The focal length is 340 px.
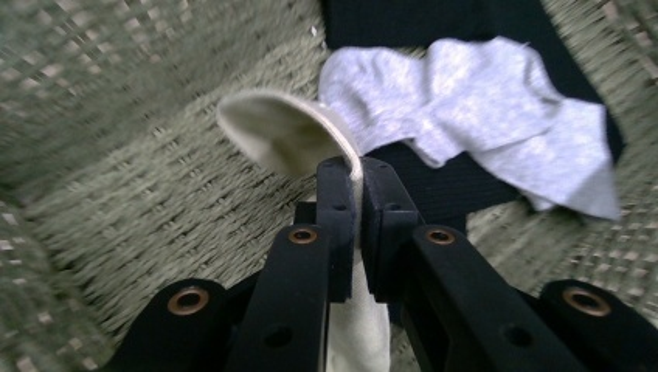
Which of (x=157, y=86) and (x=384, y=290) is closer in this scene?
(x=384, y=290)

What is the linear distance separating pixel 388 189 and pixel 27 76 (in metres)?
0.17

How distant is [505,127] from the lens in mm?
184

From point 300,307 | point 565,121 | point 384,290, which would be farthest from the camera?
point 565,121

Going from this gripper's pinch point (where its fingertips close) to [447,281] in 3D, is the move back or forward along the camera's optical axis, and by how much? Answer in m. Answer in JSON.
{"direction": "back", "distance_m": 0.049}

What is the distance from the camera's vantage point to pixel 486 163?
19.7 centimetres

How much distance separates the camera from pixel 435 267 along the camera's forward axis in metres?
0.07

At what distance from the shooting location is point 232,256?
18.2cm

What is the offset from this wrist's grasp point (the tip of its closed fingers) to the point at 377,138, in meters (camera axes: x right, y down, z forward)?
(0.016, -0.027, 0.067)

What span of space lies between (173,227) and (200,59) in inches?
3.77

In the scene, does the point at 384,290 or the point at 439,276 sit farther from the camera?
the point at 384,290

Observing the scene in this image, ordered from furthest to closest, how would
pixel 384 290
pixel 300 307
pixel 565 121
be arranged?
pixel 565 121 > pixel 384 290 > pixel 300 307

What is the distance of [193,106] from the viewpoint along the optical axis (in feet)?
0.62

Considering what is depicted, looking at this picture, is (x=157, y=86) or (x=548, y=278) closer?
(x=157, y=86)

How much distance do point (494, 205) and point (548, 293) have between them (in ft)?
0.49

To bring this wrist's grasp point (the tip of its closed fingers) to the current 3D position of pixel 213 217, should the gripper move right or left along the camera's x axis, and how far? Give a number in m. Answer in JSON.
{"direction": "left", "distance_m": 0.073}

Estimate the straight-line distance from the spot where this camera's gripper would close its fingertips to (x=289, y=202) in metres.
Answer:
0.09

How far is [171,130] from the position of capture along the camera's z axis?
0.18 m

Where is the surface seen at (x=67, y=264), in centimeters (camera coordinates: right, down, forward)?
(-13.1, 3.9, 16.7)

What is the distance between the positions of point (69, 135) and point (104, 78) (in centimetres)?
3.6

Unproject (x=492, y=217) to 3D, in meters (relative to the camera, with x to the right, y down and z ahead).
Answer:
(0.102, 0.020, 0.209)

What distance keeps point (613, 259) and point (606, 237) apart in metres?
0.02

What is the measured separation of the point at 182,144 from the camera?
18.5cm

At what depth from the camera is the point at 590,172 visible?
0.20 meters

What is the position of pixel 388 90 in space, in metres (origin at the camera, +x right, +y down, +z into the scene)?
(0.033, -0.053, 0.187)

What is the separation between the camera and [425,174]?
18.8 cm

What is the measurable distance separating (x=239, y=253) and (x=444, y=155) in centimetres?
12.5
